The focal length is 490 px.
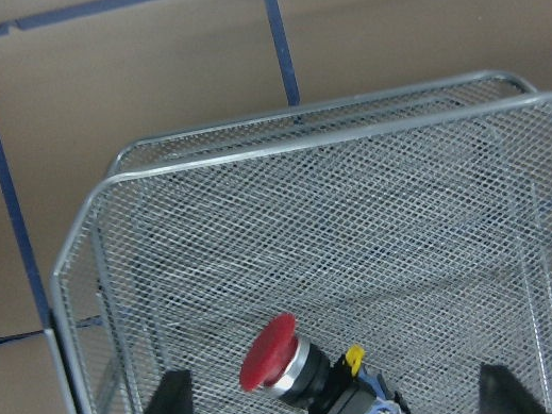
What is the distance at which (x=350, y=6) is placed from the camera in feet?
1.26

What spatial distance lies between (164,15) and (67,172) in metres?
0.15

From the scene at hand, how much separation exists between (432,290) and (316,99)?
176 mm

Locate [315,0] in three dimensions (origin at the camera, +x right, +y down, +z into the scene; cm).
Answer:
(3.1, -16.1, 38.4)

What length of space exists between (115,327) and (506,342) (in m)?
0.30

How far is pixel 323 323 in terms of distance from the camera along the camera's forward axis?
0.39 m

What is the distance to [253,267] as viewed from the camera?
389 millimetres

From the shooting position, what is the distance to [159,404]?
12.7 cm

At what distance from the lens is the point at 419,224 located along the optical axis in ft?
1.26

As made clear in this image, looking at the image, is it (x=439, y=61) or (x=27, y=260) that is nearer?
(x=439, y=61)

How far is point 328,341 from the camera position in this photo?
0.39m

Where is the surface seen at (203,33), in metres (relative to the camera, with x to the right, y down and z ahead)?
(-0.056, -0.136, 0.389)

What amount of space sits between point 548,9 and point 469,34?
65 millimetres

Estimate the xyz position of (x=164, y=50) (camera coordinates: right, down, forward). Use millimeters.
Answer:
(-87, -123, 391)

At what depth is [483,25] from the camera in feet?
1.25

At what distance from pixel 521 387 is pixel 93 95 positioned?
366 millimetres

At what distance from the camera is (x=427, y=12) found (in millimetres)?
382

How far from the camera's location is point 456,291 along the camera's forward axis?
387mm

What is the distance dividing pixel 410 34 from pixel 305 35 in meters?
0.08
